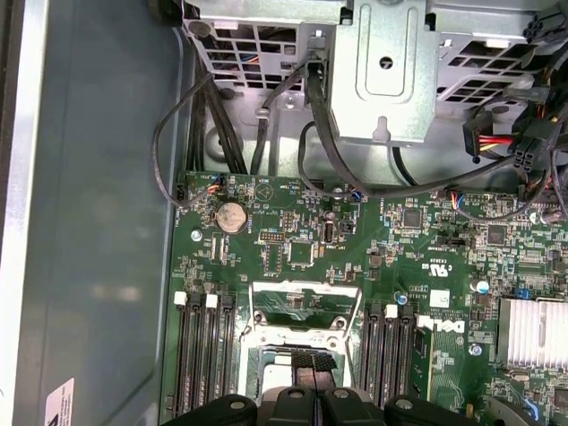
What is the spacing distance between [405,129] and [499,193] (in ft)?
0.409

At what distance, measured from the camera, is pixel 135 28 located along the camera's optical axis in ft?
0.573

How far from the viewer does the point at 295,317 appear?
240 mm

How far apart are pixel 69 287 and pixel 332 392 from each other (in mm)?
104

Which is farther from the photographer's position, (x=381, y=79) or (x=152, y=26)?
(x=152, y=26)

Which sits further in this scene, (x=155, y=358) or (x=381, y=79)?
(x=155, y=358)

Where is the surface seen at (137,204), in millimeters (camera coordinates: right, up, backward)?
(-80, 4, -192)

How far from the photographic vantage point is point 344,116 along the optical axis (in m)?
0.163

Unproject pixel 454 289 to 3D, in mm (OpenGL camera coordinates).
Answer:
(116, -52, -240)

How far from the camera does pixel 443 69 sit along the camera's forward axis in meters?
0.203

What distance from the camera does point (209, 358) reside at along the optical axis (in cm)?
23.7

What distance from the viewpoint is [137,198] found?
19.2cm

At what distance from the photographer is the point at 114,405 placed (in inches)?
6.99

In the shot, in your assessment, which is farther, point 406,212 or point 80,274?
point 406,212

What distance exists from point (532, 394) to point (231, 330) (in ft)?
0.684

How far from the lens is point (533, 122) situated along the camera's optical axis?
0.159 metres

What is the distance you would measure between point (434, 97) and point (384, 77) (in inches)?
0.96

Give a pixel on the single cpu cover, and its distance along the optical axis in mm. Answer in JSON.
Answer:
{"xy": [306, 290], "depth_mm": 241}
